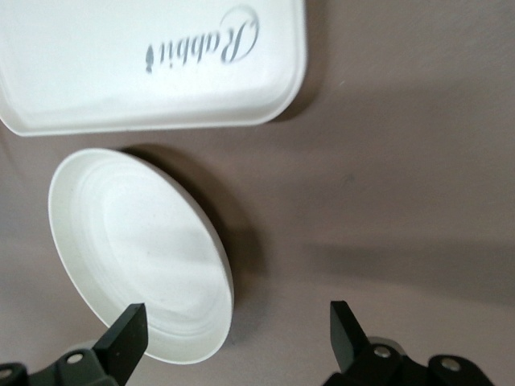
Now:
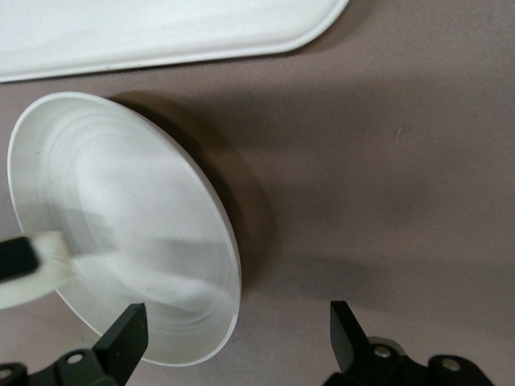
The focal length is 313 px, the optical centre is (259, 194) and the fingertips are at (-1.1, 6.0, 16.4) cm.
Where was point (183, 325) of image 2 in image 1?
[191, 329]
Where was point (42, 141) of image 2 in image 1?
[75, 181]
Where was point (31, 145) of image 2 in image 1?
[67, 185]
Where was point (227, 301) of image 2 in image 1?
[224, 306]
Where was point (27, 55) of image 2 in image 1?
[66, 115]
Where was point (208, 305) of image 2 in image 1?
[210, 312]
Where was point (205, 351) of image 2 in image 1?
[208, 350]
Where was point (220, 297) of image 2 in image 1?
[218, 304]
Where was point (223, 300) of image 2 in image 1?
[221, 306]
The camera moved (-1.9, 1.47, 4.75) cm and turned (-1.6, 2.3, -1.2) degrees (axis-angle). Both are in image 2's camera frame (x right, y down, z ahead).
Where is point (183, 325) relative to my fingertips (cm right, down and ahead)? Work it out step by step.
Same point in image 1: (191, 329)
Lens distortion: small
Without the rotation = (191, 329) rotated by (1.6, -2.3, 1.2) degrees = (176, 318)
Disparity in x = 176 − 183 = -7 px, too small to triangulate
Depth ≈ 23.2 cm
Right of the camera = (x − centre x) × depth ÷ focal length = (183 − 259) × 23.2 ÷ 313 = -5.6 cm
Down from the camera = (y − centre y) × depth ÷ focal length = (325 − 194) × 23.2 ÷ 313 = 9.7 cm
From the fingertips = (right, down, depth) − fingertips = (-5.6, 9.7, 23.2) − (-1.1, 6.0, 16.4) = (-4.5, 3.7, 6.8) cm
Would closing now pinch that exact spot? no
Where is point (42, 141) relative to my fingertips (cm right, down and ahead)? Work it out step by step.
Same point in image 1: (75, 181)
Lens distortion: small
Without the rotation = (75, 181) rotated by (1.6, -2.3, 1.2) degrees = (58, 168)
Disparity in y = 168 − 141 = 27 px
Pixels from centre = 168 − 194 = -26 px
Depth = (focal length × move down − pixels from centre × move ahead) ÷ disparity = (313 × 1.47 − (-26) × 4.75) ÷ 27 = (460.11 − (-123.5)) ÷ 27 = 583.61 ÷ 27 = 21.6 cm
Right of the camera ≈ -15.2 cm
Down from the camera ≈ -3.7 cm
From the fingertips = (right, down, depth) − fingertips = (-15.2, -3.7, 21.6) − (-1.1, 6.0, 16.4) = (-14.1, -9.7, 5.2) cm
Would closing now pinch that exact spot? no
